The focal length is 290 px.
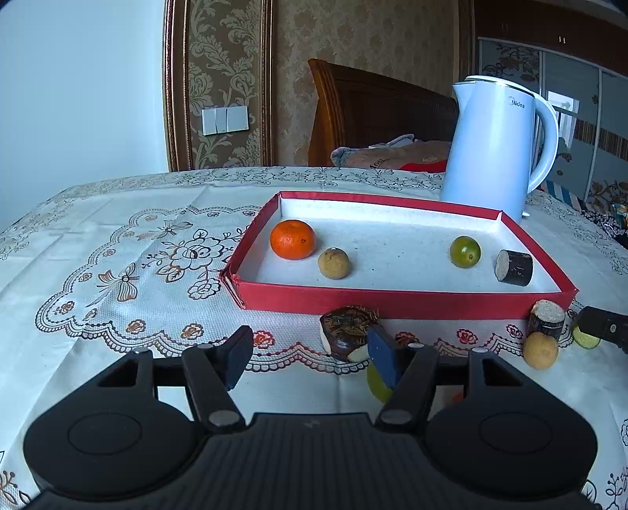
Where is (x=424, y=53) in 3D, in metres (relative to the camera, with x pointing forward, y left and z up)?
(1.648, -0.835, 1.525)

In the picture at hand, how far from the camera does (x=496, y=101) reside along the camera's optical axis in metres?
0.315

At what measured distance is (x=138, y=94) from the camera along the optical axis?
685 millimetres

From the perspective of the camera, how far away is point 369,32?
1233 mm

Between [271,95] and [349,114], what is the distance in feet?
1.286

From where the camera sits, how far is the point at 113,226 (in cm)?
36.7

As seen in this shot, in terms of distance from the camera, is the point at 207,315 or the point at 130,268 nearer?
the point at 207,315

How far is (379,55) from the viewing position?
1348mm

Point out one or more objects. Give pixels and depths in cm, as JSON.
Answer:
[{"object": "tan round fruit", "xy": [333, 263], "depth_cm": 25.4}, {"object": "white kettle", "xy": [494, 145], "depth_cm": 34.6}, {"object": "orange mandarin", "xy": [293, 239], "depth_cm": 27.8}, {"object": "red tray", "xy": [392, 302], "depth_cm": 21.0}]

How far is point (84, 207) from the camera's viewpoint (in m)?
0.447

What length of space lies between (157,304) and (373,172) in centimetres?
53.1

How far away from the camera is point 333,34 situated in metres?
1.092

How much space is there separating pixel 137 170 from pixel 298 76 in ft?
2.493

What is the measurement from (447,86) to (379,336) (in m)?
2.768

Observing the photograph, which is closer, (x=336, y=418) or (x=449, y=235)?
(x=336, y=418)

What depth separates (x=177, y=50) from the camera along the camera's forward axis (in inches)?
25.97

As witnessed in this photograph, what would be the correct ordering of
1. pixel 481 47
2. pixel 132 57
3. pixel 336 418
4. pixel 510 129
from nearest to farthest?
pixel 336 418 → pixel 510 129 → pixel 132 57 → pixel 481 47

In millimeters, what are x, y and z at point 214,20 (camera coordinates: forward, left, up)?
(688, 319, 795)
